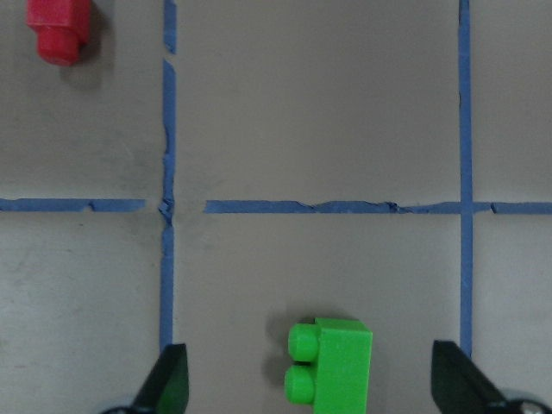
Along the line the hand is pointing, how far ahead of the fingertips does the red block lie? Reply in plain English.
Looks like 14.0 centimeters.
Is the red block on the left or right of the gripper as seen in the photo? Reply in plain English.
Left.
